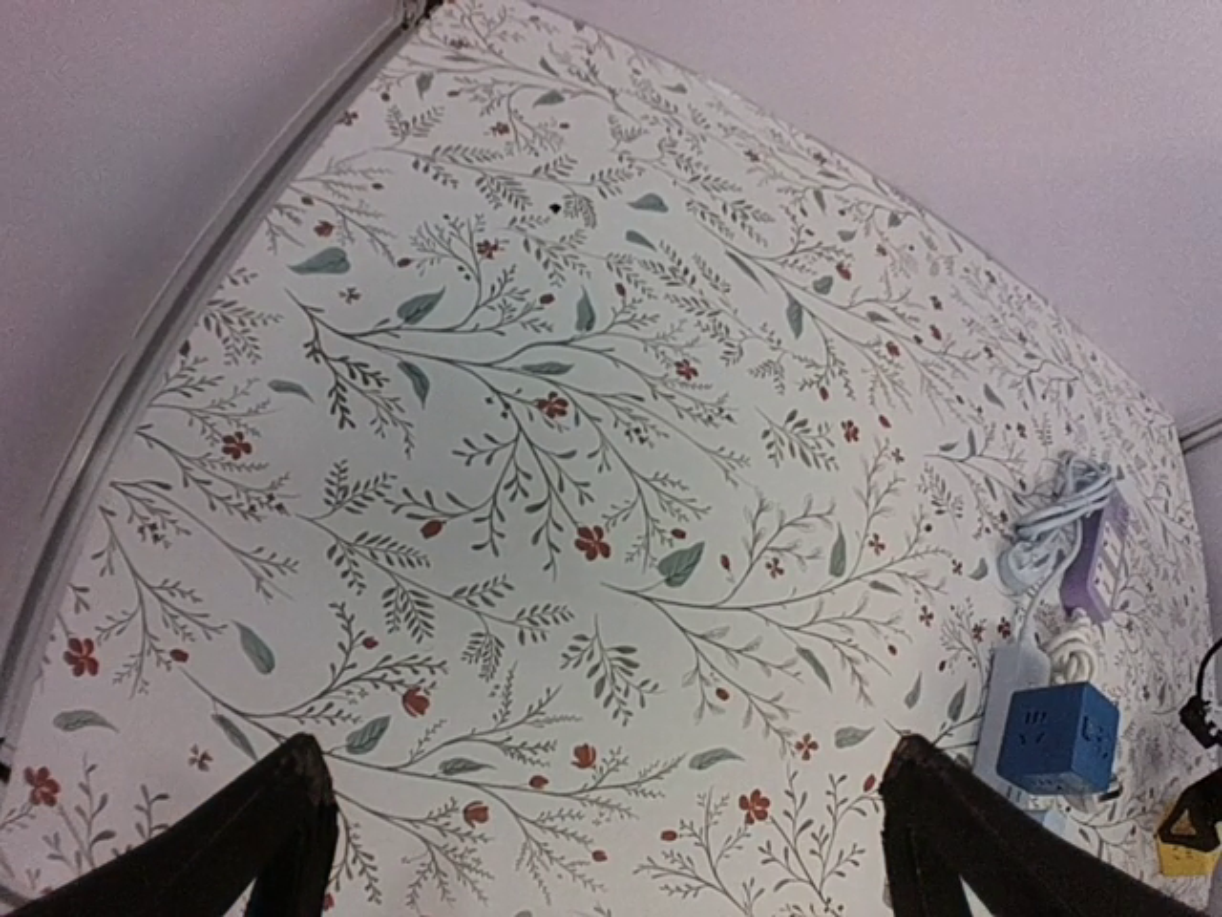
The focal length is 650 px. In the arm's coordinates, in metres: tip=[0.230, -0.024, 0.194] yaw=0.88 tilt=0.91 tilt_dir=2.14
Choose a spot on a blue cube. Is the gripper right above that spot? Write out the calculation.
Blue cube: pixel (1062, 726)
Where the gripper would land: (443, 736)
Gap right in the image ≈ 0.342 m
Gap up in the image ≈ -0.020 m
Image right, in the arm's axes = (cos(yaw), sin(yaw)) = (cos(0.88), sin(0.88)) = (0.637, 0.771)
Image up, in the arm's axes = (-sin(yaw), cos(yaw)) = (-0.771, 0.637)
Move = gap right × image right + gap up × image up = 0.342 × (0.637, 0.771) + (-0.020) × (-0.771, 0.637) = (0.233, 0.251) m
Target = tip + move = (0.230, -0.024) + (0.233, 0.251) = (0.463, 0.227) m
Distance to move = √(0.233² + 0.251²) = 0.342 m
Lined up (within 0.02 m)? 0.342 ≥ 0.02, so no
